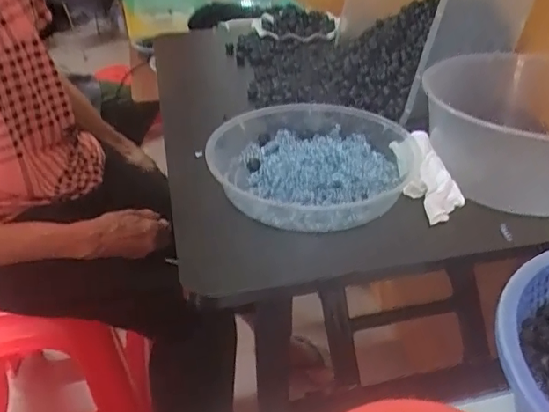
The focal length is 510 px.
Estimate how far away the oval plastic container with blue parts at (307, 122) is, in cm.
58.9
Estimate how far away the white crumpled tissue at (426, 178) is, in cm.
55.0
